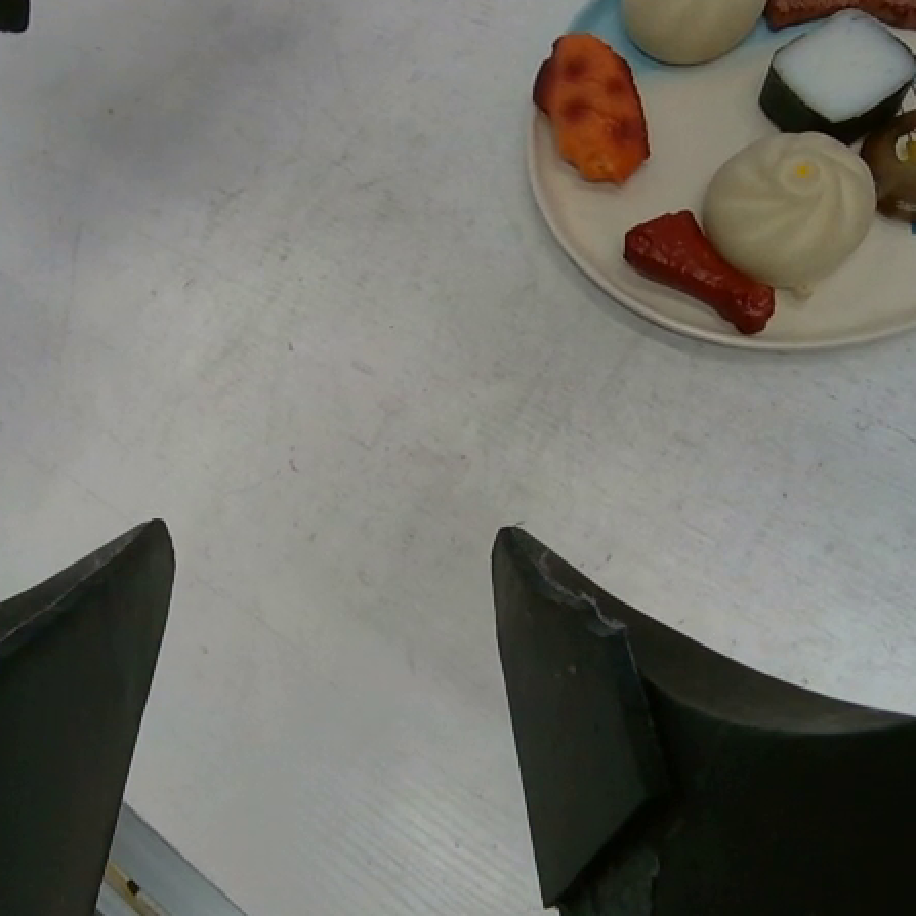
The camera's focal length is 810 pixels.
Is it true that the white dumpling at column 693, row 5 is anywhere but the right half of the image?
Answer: no
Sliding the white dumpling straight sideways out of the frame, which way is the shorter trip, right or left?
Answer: right
